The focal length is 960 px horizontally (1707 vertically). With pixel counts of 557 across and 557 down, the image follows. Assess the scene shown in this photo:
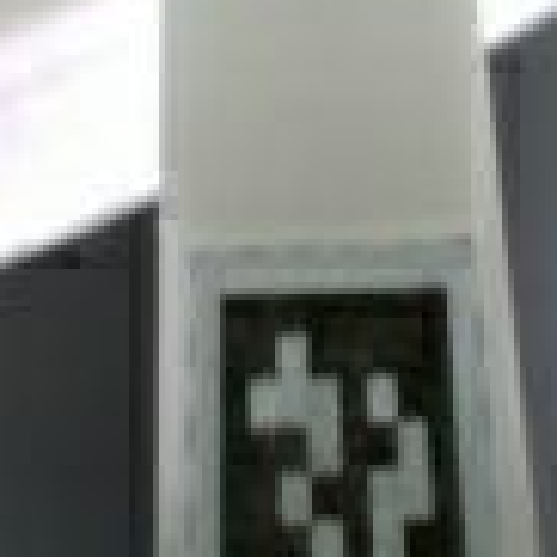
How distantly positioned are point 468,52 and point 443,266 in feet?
0.043

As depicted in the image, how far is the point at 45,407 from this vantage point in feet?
0.807

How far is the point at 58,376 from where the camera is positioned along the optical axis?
0.242m

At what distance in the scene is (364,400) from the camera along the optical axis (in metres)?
0.080

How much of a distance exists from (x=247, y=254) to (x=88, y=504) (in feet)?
0.625

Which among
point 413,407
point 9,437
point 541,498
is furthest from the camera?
point 541,498

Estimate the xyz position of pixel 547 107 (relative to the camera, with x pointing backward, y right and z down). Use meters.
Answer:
(-0.231, 0.064, -0.023)

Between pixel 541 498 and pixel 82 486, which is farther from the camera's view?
pixel 541 498

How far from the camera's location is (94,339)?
23.8cm

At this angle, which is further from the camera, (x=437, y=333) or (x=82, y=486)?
(x=82, y=486)

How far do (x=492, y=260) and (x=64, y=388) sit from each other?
17.7 cm

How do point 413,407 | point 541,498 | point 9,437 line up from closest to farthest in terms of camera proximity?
point 413,407 → point 9,437 → point 541,498

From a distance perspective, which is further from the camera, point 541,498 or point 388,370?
point 541,498

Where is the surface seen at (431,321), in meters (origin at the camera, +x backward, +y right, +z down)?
(-0.082, 0.013, 0.002)

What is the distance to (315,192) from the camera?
86 millimetres

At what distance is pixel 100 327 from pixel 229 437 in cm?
16.4

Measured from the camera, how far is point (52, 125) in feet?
0.565

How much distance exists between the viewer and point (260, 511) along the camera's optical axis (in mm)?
77

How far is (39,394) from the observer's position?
0.799ft

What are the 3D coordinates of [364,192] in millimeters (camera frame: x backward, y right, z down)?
(-85, 8, -4)

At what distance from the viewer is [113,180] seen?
0.586ft
